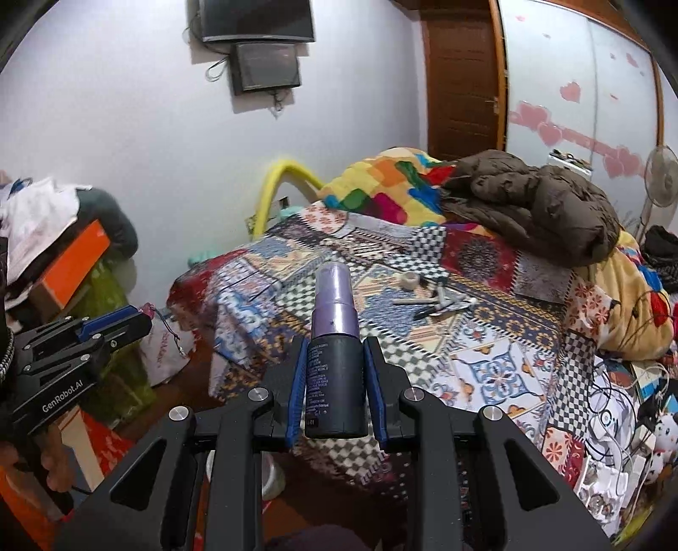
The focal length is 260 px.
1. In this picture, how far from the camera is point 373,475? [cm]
33.2 cm
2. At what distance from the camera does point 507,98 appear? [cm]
130.9 cm
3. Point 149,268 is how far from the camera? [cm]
103.5 cm
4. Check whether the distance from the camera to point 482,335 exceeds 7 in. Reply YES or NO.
YES
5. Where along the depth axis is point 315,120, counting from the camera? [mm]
1453 mm
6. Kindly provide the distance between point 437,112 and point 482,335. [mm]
2840 mm
